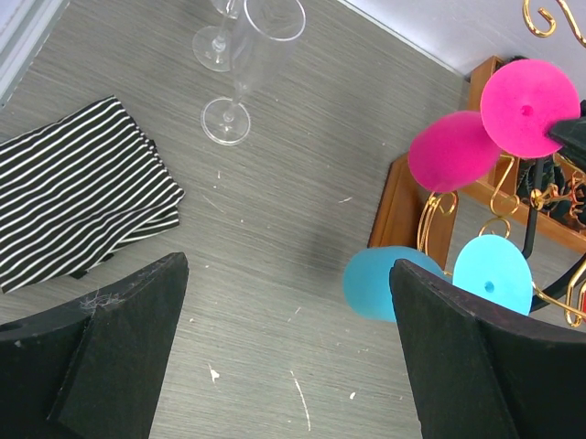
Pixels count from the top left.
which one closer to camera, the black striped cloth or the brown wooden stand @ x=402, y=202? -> the black striped cloth
